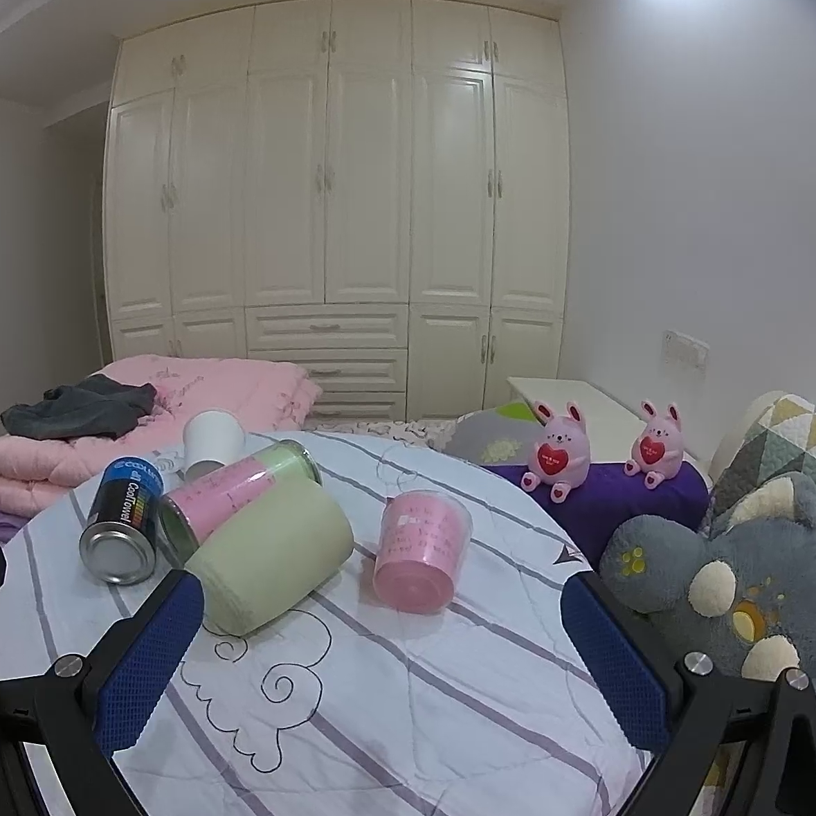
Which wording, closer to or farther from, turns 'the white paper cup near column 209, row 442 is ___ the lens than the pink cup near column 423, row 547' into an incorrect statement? closer to
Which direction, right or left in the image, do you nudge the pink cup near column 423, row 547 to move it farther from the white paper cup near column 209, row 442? right
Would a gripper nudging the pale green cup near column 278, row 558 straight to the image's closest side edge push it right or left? left
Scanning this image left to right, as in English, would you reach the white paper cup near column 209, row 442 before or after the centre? before
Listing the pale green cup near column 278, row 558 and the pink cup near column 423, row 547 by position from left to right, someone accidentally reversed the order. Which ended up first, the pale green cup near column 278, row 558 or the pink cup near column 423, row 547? the pink cup
